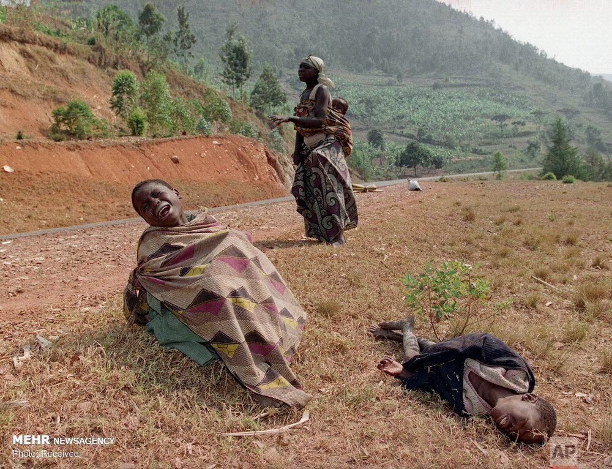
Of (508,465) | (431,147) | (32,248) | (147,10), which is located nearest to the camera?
(508,465)

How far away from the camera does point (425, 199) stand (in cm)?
1036

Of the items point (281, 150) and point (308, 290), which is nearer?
point (308, 290)

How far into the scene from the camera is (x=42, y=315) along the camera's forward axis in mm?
3508

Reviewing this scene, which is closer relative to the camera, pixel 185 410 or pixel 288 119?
pixel 185 410

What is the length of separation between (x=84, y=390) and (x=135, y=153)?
1327 centimetres

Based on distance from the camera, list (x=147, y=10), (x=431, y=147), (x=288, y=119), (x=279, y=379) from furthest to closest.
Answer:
(x=431, y=147)
(x=147, y=10)
(x=288, y=119)
(x=279, y=379)

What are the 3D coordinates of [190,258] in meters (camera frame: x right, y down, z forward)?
(-0.77, 0.16, 2.78)

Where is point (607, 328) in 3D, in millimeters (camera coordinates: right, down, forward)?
(2800, 873, 3879)

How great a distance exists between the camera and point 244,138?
18484 millimetres

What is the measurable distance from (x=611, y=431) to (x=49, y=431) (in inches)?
122

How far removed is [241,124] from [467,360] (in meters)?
25.7

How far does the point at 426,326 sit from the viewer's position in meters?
3.72

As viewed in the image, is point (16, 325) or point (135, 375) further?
point (16, 325)

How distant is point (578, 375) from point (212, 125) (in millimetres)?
24858

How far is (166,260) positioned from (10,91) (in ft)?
60.7

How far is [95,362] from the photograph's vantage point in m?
2.77

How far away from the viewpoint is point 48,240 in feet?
22.0

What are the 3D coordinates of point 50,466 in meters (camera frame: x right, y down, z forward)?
(-1.26, 1.14, 2.05)

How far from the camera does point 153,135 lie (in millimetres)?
17047

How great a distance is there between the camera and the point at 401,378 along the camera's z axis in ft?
9.46

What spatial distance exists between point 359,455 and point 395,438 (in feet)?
0.83

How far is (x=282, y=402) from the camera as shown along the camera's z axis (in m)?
2.49
